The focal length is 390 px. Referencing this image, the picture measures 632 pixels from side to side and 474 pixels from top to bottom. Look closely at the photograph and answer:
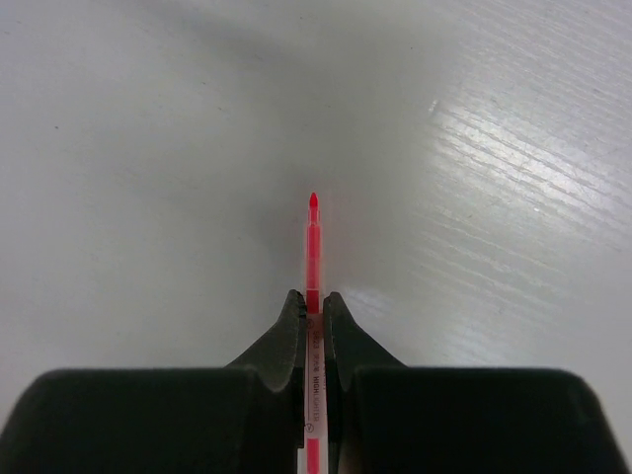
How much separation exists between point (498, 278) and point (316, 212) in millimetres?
78

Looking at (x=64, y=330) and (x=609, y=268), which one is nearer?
(x=609, y=268)

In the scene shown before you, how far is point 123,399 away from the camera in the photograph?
0.107ft

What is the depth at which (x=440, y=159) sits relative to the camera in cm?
14.6

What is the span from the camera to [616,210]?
0.140 m

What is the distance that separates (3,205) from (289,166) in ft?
0.485

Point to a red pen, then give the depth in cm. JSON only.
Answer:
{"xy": [313, 252], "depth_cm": 14.5}

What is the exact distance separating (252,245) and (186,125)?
2.24 inches

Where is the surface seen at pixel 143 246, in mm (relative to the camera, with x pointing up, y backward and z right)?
(-3, -181, -83)

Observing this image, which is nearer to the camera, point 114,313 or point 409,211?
point 409,211

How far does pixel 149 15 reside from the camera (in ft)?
0.489

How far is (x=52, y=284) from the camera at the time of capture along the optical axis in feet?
0.652

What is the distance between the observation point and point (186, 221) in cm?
17.3

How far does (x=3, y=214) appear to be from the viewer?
19.1cm

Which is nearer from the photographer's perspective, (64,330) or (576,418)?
(576,418)

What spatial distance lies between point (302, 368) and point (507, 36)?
127mm

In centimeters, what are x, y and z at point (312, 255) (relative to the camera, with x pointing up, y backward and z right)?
(-0.6, -14.5, -0.3)

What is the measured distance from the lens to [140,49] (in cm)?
15.4
